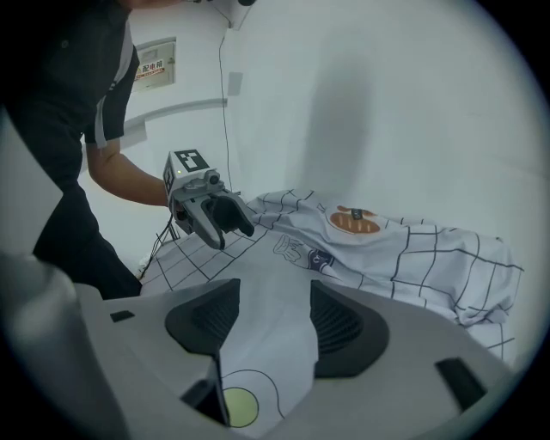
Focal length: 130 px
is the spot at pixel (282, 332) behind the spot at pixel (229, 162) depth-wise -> no
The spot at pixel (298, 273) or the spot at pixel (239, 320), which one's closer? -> Of the spot at pixel (239, 320) and the spot at pixel (298, 273), the shallower in depth is the spot at pixel (239, 320).
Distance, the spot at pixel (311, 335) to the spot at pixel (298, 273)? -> The real-world distance between the spot at pixel (311, 335) and the spot at pixel (298, 273) is approximately 10.4cm.
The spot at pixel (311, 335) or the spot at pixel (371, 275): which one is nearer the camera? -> Between the spot at pixel (311, 335) and the spot at pixel (371, 275), the lens is nearest to the spot at pixel (311, 335).
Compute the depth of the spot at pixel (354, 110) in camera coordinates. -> By my estimate, the spot at pixel (354, 110) is 26.1cm from the camera.
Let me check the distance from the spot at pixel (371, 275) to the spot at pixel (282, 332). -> The actual distance between the spot at pixel (371, 275) and the spot at pixel (282, 332) is close to 15.3cm.
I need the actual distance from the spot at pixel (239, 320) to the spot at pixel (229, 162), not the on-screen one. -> Measured point to point, the spot at pixel (239, 320) and the spot at pixel (229, 162) are 113.1cm apart.
